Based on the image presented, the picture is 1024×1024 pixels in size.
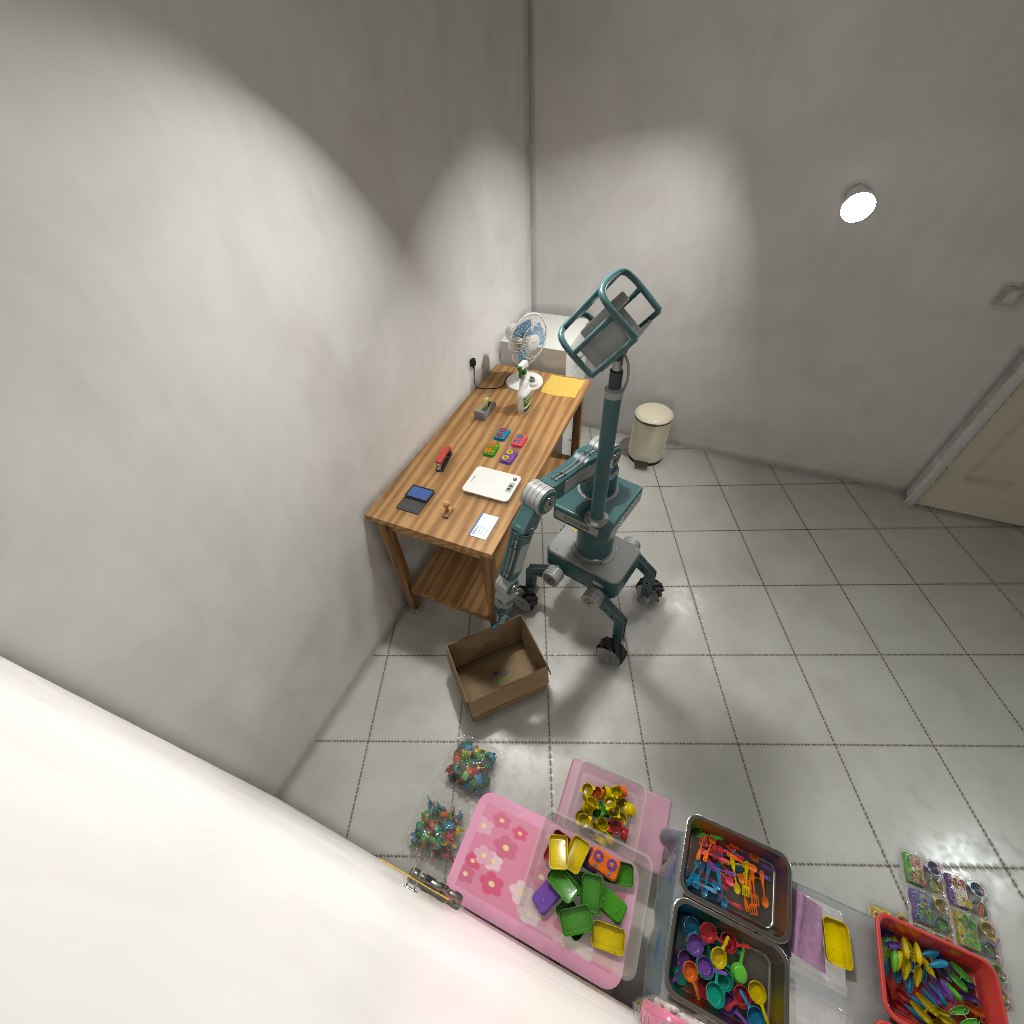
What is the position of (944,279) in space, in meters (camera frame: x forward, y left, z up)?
(2.094, -2.049, 1.101)

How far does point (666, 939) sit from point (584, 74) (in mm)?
3356

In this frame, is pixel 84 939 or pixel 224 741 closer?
pixel 84 939

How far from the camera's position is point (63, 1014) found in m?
0.09

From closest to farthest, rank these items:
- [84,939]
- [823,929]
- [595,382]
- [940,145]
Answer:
[84,939], [823,929], [940,145], [595,382]

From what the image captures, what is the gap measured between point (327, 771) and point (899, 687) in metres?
2.57

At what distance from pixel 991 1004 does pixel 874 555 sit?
6.427 ft

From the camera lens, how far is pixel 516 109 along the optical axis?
2160mm

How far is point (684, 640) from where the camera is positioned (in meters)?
2.22

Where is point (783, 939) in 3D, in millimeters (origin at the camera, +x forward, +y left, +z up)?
(1137, -698, -1099)

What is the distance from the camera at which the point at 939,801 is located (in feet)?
5.62

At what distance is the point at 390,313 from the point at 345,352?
0.941 feet

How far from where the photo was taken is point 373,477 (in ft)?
6.11

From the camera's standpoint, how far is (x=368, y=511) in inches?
73.61

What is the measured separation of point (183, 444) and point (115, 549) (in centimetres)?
28.6

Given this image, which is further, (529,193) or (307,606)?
(529,193)

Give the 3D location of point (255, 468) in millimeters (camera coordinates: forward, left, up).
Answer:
(1320, 766, 130)

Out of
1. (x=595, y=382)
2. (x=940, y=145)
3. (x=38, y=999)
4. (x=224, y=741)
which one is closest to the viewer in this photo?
(x=38, y=999)

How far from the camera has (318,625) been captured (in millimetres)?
1780

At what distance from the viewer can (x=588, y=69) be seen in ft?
6.84

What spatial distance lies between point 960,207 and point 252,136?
8.997 ft

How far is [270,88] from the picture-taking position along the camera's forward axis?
1.08 metres

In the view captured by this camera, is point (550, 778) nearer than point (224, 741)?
No
